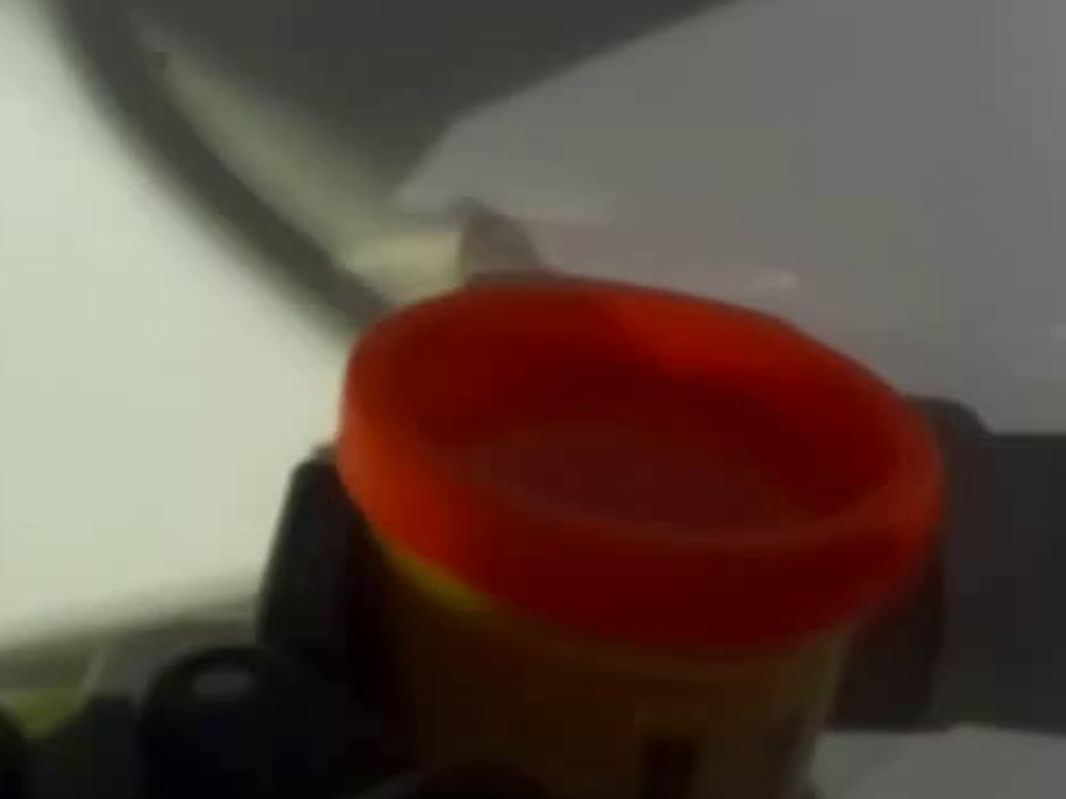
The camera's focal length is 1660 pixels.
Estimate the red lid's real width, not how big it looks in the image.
About 50 millimetres

